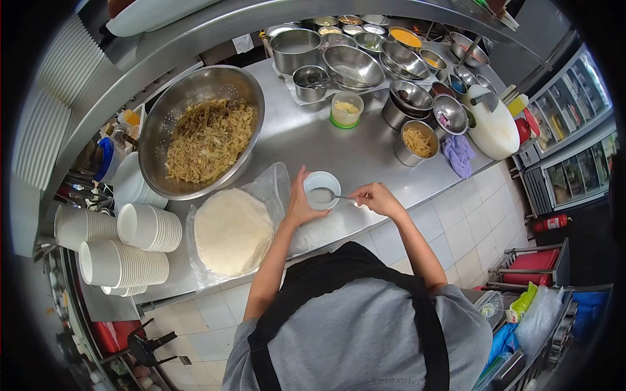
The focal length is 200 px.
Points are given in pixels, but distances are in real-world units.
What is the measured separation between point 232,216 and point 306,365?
47.4 cm

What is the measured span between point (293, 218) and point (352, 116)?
385mm

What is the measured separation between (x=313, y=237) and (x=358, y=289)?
31.9cm

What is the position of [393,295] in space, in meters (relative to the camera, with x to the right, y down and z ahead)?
(0.097, 0.125, 0.228)

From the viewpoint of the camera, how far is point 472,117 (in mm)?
591

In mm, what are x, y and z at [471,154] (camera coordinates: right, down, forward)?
(630, -186, 637)

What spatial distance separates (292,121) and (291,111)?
0.141ft

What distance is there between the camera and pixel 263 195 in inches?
22.37

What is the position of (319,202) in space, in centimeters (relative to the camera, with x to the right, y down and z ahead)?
(-0.1, 0.8, 52.7)

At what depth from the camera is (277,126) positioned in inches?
25.33

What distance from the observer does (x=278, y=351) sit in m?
0.188

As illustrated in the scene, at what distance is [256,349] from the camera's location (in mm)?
201

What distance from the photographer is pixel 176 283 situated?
0.526m

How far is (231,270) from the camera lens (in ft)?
1.705

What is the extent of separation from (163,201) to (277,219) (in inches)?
16.45

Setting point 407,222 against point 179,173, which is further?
point 179,173

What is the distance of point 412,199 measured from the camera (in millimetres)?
582

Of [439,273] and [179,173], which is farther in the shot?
[179,173]

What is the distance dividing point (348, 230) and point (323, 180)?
0.539ft

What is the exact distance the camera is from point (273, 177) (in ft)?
1.777
